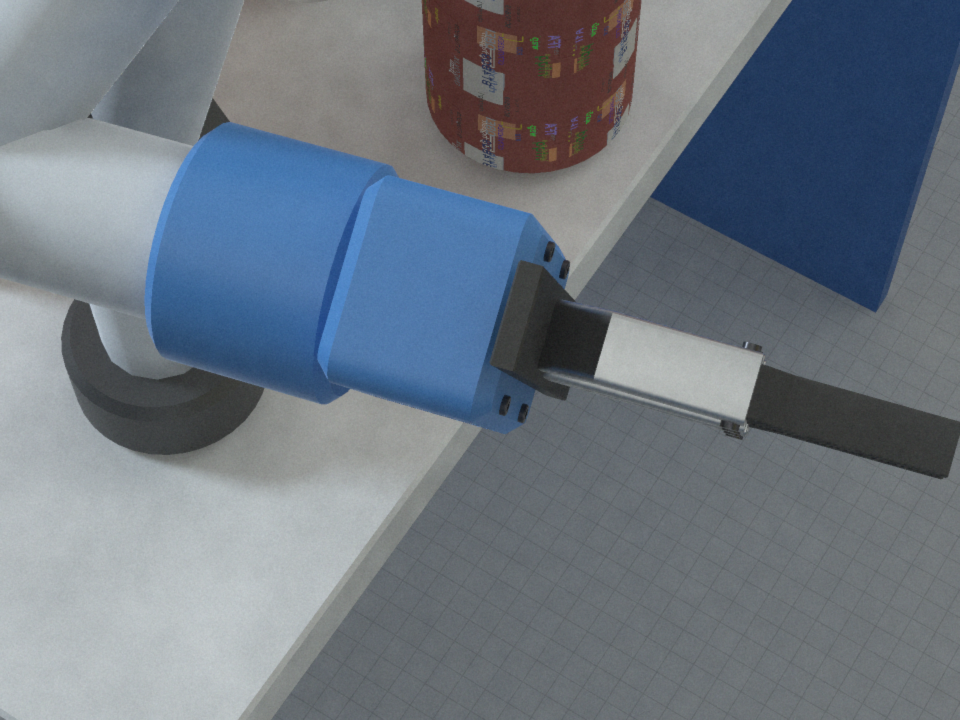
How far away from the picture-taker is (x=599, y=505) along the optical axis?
1583 millimetres

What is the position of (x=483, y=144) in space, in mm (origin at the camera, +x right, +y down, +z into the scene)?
(1, -88, 846)

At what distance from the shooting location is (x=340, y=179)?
0.488 metres

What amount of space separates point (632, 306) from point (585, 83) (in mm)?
867

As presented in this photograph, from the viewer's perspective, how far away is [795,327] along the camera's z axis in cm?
166.2

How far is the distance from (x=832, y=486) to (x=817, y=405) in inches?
44.66

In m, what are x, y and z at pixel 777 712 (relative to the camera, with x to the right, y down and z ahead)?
(0.216, 0.256, 1.500)

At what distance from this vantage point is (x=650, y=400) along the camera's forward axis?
48.5cm

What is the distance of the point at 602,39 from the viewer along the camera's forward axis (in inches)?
31.25

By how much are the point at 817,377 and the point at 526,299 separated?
1219mm

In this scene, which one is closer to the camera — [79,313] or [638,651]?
[79,313]

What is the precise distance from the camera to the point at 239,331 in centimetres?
48.7

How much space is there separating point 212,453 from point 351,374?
1.107ft

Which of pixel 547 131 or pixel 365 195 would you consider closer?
pixel 365 195

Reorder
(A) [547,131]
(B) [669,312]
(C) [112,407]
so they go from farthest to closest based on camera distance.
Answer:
(B) [669,312] → (A) [547,131] → (C) [112,407]

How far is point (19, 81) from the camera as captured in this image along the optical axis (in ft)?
1.621

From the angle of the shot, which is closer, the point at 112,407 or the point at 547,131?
the point at 112,407

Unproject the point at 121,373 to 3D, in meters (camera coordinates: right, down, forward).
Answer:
(-0.135, 0.005, 0.776)

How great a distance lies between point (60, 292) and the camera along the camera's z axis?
1.691ft

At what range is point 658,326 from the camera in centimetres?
46.6

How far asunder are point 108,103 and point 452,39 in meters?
0.228

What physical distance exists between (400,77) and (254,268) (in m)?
0.420

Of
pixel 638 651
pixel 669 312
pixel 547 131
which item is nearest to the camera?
pixel 547 131
